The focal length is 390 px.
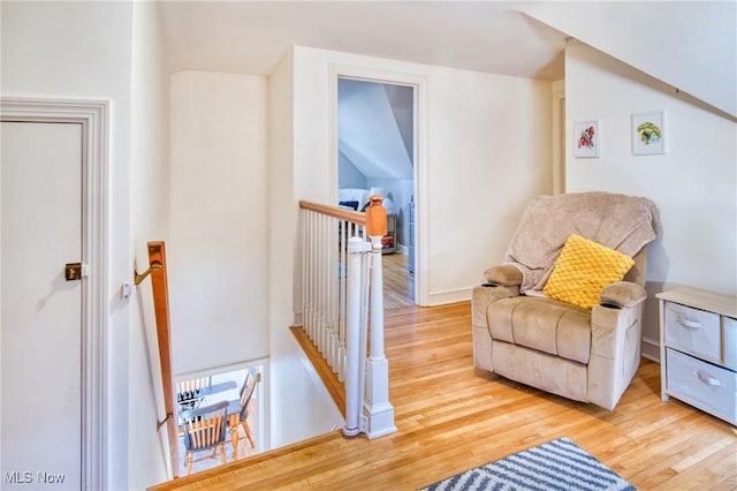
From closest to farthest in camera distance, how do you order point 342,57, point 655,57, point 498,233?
point 655,57 < point 342,57 < point 498,233

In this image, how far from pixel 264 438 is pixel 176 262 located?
2.28m

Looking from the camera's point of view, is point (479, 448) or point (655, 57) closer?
point (479, 448)

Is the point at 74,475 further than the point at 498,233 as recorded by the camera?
No

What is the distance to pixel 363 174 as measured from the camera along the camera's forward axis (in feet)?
26.7

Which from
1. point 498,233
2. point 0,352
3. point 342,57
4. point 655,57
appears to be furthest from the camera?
point 498,233

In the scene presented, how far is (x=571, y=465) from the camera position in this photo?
1586 millimetres

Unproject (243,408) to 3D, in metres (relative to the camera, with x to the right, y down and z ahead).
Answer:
(-1.66, 2.16, 5.22)

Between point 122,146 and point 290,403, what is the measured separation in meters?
2.45

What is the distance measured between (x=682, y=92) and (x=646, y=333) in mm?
1541

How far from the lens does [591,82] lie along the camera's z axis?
114 inches

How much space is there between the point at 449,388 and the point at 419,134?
7.47 feet

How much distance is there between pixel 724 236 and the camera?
2.25 metres

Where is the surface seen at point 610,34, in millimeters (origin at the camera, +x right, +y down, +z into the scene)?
(1487, -1297, 2414)

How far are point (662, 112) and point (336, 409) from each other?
2685 mm

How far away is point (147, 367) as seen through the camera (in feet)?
7.28

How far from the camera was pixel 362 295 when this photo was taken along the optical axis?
182 cm

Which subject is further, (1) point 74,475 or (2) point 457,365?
(2) point 457,365

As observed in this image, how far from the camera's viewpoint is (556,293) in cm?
232

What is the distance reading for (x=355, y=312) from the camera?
1815 mm

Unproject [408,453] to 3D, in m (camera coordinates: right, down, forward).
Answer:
(0.17, 0.88, 1.67)

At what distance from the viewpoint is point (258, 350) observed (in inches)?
165

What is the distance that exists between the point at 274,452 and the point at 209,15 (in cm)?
262
